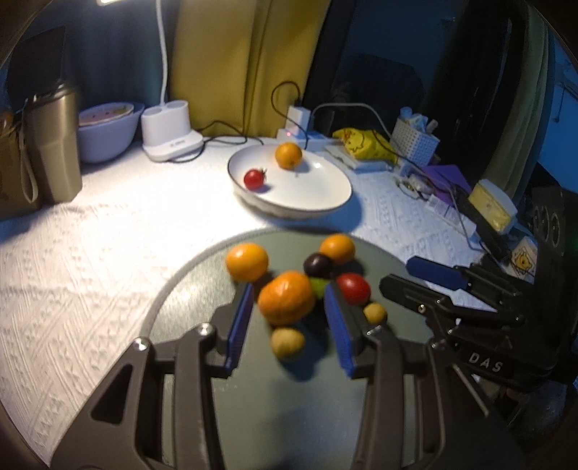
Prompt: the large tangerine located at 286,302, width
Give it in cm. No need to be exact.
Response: 4 centimetres

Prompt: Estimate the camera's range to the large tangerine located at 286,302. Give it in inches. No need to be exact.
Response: 6 inches

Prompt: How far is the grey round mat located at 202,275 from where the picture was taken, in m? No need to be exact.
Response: 0.19 metres

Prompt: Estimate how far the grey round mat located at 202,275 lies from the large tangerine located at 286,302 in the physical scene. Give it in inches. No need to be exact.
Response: 3 inches

